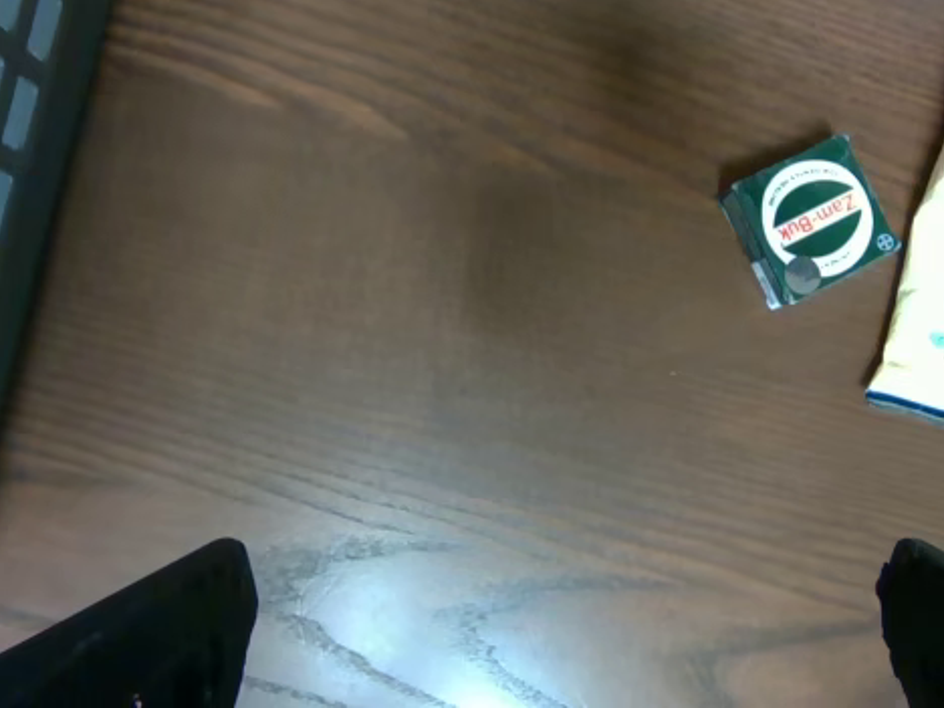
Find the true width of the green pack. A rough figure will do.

Roughly 65 millimeters.

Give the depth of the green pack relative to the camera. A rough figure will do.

That's 304 millimeters.

